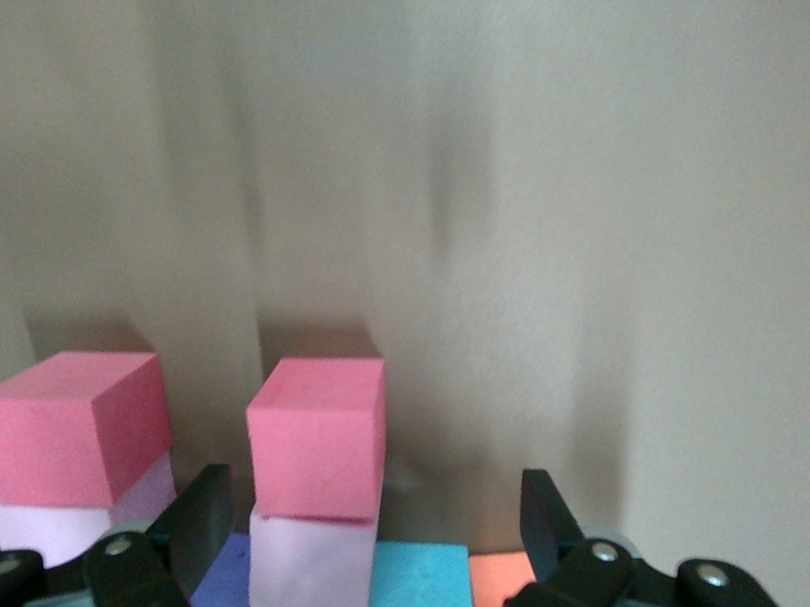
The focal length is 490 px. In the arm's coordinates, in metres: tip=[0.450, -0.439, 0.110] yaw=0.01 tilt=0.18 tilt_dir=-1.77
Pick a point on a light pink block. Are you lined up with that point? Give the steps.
Light pink block: at (308, 563)
Where the gripper would land: (398, 362)
Offset right in the picture ≈ -0.044 m
Offset up in the picture ≈ -0.083 m
Picture right, in the arm's axes = (cos(yaw), sin(yaw)) = (cos(0.01), sin(0.01)) = (1.000, 0.010)
Picture up, in the arm's axes = (-sin(yaw), cos(yaw)) = (-0.010, 1.000)
Move = offset right × picture right + offset up × picture up = -0.044 × (1.000, 0.010) + (-0.083) × (-0.010, 1.000) = (-0.043, -0.083) m
New position = tip + move = (0.450, -0.439) + (-0.043, -0.083) = (0.407, -0.522) m
Distance to move = √((-0.043)² + (-0.083)²) = 0.093 m
Lined up (within 0.02 m)? 0.093 ≥ 0.02, so no
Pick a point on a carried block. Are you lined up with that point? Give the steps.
Carried block: at (414, 574)
Where the gripper would land: (398, 362)
Offset right in the picture ≈ 0.007 m
Offset up in the picture ≈ -0.123 m
Picture right, in the arm's axes = (cos(yaw), sin(yaw)) = (cos(0.01), sin(0.01)) = (1.000, 0.010)
Picture up, in the arm's axes = (-sin(yaw), cos(yaw)) = (-0.010, 1.000)
Move = offset right × picture right + offset up × picture up = 0.007 × (1.000, 0.010) + (-0.123) × (-0.010, 1.000) = (0.008, -0.123) m
New position = tip + move = (0.450, -0.439) + (0.008, -0.123) = (0.458, -0.562) m
Distance to move = √(0.008² + (-0.123)²) = 0.123 m
Lined up (within 0.02 m)? 0.123 ≥ 0.02, so no
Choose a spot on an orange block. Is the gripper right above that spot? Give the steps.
Orange block: at (499, 576)
Where the gripper would land: (398, 362)
Offset right in the picture ≈ 0.060 m
Offset up in the picture ≈ -0.139 m
Picture right, in the arm's axes = (cos(yaw), sin(yaw)) = (cos(0.01), sin(0.01)) = (1.000, 0.010)
Picture up, in the arm's axes = (-sin(yaw), cos(yaw)) = (-0.010, 1.000)
Move = offset right × picture right + offset up × picture up = 0.060 × (1.000, 0.010) + (-0.139) × (-0.010, 1.000) = (0.061, -0.138) m
New position = tip + move = (0.450, -0.439) + (0.061, -0.138) = (0.511, -0.577) m
Distance to move = √(0.061² + (-0.138)²) = 0.151 m
Lined up (within 0.02 m)? 0.151 ≥ 0.02, so no
